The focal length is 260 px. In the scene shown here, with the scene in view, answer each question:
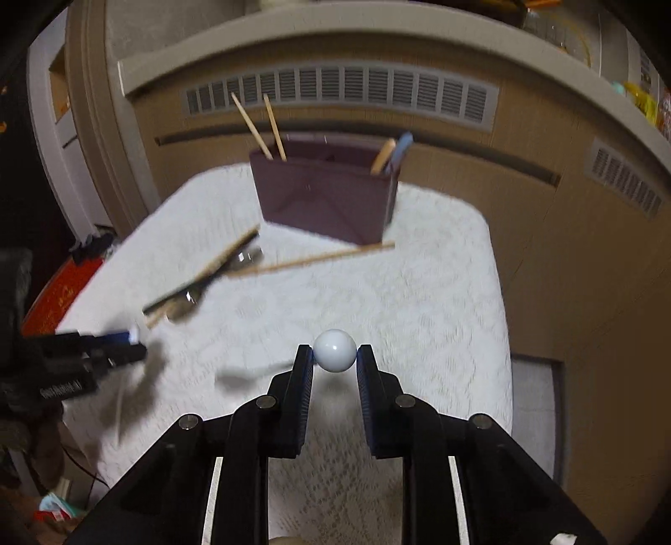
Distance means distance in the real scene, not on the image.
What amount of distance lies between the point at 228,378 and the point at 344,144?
309 millimetres

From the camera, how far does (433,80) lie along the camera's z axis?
0.884ft

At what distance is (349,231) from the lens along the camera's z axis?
309mm

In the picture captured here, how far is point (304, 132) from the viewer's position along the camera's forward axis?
0.401 meters

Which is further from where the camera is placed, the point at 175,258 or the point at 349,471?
the point at 175,258

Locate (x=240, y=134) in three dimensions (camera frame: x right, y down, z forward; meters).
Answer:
(-0.185, -0.300, 0.429)

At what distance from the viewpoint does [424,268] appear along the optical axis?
0.294 meters

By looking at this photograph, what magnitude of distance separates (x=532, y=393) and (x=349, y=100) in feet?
3.165

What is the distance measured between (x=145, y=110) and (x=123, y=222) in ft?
1.039

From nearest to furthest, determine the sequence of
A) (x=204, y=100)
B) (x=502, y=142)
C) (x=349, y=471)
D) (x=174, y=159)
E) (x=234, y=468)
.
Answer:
(x=234, y=468) → (x=349, y=471) → (x=502, y=142) → (x=204, y=100) → (x=174, y=159)

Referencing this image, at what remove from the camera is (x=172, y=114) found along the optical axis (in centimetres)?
40.4

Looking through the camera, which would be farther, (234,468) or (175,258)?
(175,258)

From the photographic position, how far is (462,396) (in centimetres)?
19.1

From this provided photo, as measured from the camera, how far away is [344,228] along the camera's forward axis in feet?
1.014

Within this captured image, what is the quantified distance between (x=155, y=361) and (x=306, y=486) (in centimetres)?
19.0

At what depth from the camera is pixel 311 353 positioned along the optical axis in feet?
0.402

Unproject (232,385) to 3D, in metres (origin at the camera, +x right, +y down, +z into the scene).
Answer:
(-0.089, 0.089, 0.203)

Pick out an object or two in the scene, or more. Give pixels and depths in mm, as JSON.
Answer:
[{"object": "small metal spoon", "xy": [334, 349], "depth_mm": 126}]
